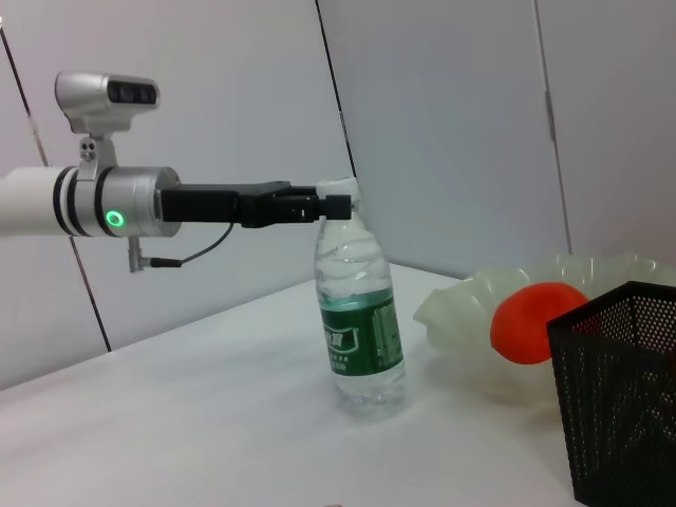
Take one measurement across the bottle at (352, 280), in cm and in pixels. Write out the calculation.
Physical span ~ 19.3 cm
Endpoints: (338, 181), (373, 414)
Apparent span = sqrt((373 - 338)**2 + (414 - 181)**2) = 236 px
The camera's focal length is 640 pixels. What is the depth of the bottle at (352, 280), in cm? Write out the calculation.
Depth = focal length * physical span / apparent span = 640 * 19.3 / 236 = 52.3 cm
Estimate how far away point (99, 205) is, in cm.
49.9
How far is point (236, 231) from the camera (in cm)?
90.5
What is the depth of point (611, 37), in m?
0.520
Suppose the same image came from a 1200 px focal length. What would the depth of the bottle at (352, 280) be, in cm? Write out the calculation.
Depth = focal length * physical span / apparent span = 1200 * 19.3 / 236 = 98.1 cm
